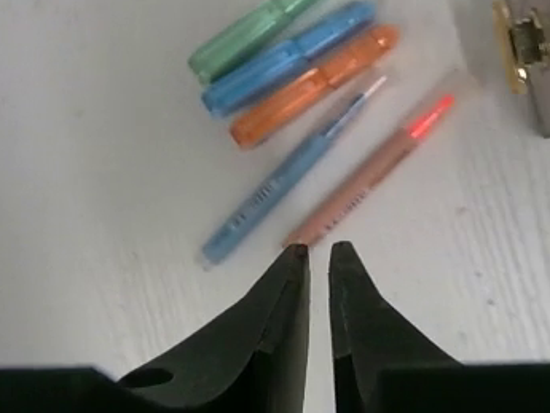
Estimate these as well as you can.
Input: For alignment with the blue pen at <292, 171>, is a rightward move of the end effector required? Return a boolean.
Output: false
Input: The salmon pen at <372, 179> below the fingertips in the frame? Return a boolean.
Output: false
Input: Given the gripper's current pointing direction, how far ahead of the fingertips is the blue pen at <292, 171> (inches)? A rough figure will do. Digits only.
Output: 4
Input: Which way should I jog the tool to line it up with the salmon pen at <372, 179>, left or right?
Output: right
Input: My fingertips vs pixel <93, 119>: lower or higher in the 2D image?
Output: lower
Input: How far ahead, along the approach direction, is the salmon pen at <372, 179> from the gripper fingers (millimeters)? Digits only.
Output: 99
